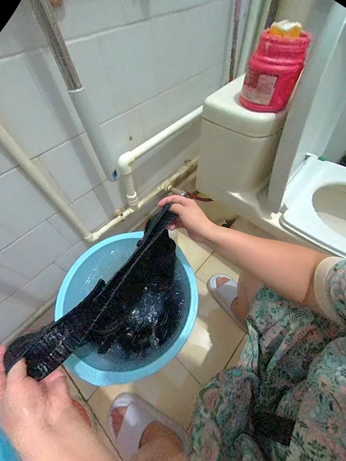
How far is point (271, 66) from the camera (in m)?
0.31
